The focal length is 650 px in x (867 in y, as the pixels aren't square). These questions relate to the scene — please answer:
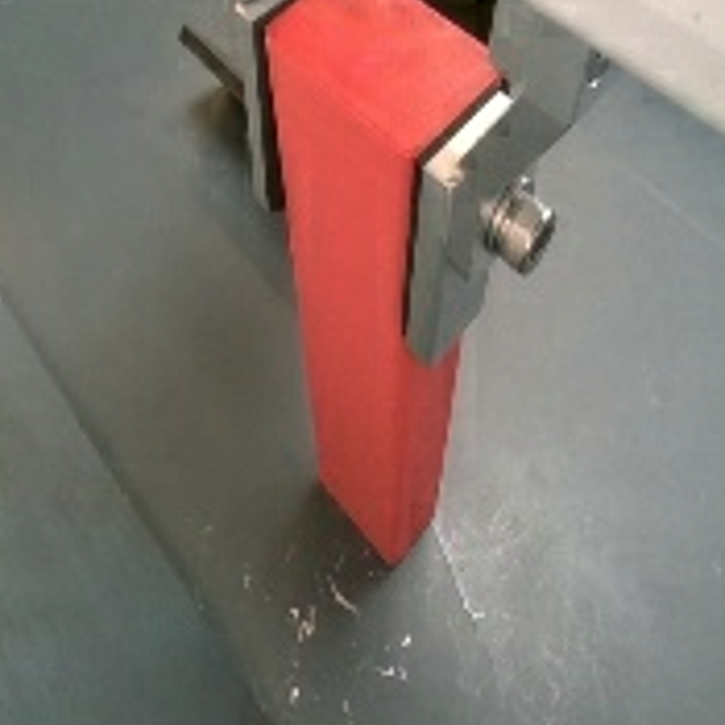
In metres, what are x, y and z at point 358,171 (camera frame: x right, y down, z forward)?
(-0.001, -0.027, 0.121)

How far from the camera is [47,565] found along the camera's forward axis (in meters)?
0.192

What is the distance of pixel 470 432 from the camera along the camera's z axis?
0.848ft

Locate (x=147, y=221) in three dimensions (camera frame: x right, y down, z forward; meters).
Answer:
(-0.102, -0.050, 0.302)

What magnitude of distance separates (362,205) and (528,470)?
0.497 ft

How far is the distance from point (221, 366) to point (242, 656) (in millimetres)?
91

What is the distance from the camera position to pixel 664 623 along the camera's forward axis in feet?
0.750

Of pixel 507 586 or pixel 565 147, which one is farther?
pixel 565 147

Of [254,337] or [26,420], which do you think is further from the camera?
[254,337]

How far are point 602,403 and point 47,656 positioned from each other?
21.1 centimetres

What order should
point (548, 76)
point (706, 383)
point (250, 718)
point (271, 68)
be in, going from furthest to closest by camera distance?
point (706, 383) > point (250, 718) > point (271, 68) > point (548, 76)

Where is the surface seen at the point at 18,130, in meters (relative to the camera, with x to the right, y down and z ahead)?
(-0.179, -0.091, 0.326)

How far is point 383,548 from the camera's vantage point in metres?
0.229

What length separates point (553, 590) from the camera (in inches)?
9.18

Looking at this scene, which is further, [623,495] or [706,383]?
[706,383]

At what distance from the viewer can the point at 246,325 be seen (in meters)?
0.278

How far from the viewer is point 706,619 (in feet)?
0.754

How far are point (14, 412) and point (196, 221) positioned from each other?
4.29 inches

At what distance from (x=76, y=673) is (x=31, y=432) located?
79 mm

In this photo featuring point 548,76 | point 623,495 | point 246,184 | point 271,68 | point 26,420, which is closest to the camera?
point 548,76

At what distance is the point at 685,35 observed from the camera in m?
0.067

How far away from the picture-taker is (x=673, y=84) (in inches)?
2.74

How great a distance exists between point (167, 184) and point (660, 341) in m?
0.230
